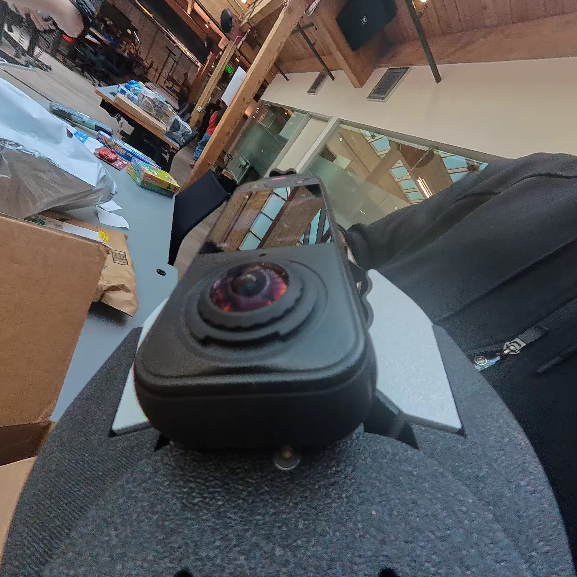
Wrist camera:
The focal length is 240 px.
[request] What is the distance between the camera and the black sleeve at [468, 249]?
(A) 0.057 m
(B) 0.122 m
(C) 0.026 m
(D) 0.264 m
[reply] D
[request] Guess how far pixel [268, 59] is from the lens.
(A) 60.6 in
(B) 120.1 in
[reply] B
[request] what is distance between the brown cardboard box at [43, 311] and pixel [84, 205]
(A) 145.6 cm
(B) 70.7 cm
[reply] B
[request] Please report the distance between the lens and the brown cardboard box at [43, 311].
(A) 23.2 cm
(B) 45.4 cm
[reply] A
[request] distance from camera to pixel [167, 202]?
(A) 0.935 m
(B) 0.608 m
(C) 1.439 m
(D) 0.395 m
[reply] C
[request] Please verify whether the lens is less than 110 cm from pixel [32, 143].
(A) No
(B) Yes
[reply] B
